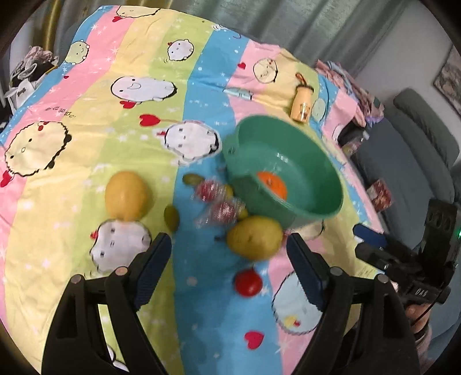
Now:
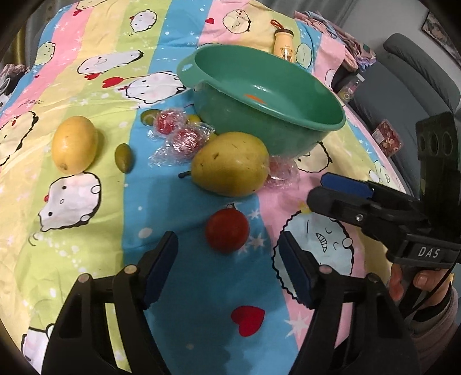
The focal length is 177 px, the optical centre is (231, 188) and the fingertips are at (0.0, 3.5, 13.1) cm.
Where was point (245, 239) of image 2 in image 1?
[259, 291]
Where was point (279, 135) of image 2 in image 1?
[292, 220]
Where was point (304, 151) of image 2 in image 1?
[307, 224]
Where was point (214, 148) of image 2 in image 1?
[249, 230]
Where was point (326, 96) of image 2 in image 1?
[331, 176]
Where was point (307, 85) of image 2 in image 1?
[318, 163]
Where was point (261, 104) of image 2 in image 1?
[283, 199]
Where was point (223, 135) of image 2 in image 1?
[253, 218]
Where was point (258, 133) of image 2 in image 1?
[276, 216]
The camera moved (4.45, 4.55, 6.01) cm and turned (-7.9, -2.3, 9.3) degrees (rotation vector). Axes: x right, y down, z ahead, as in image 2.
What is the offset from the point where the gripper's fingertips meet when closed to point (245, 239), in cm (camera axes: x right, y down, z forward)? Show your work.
Match in image 1: (259, 291)
Lens distortion: too large to triangulate
Estimated depth ≈ 12.4 cm
Right of the camera = (x - centre x) * depth / focal length = (245 - 231) * 12.4 / 177 = 1.0 cm
Down from the camera = (y - centre y) * depth / focal length = (239 - 188) * 12.4 / 177 = 3.6 cm
Offset = (right, down, depth) - fingertips = (1.0, 3.6, 12.4) - (0.0, 3.5, 13.1) = (1.0, 0.1, -0.7) cm
Between the fingers? yes
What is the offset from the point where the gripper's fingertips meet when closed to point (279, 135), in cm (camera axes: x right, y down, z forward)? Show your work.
Match in image 1: (292, 220)
Lens distortion: too large to triangulate
Estimated depth ≈ 15.2 cm
Right of the camera ≈ 4.4 cm
Down from the camera ≈ -4.8 cm
Offset = (right, down, depth) - fingertips = (4.4, -4.8, 15.2) - (0.0, 3.5, 13.1) = (4.4, -8.3, 2.1) cm
Between the fingers? no
